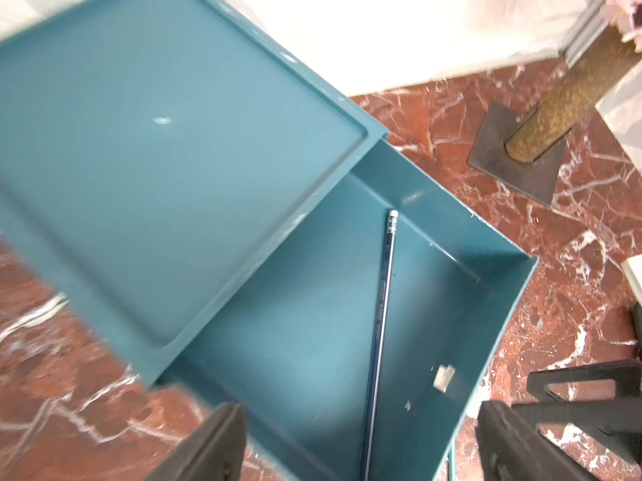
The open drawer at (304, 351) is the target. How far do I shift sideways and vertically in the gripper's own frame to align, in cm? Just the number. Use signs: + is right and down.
(-4.0, 7.4)

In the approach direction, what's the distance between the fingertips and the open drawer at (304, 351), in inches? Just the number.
3.9

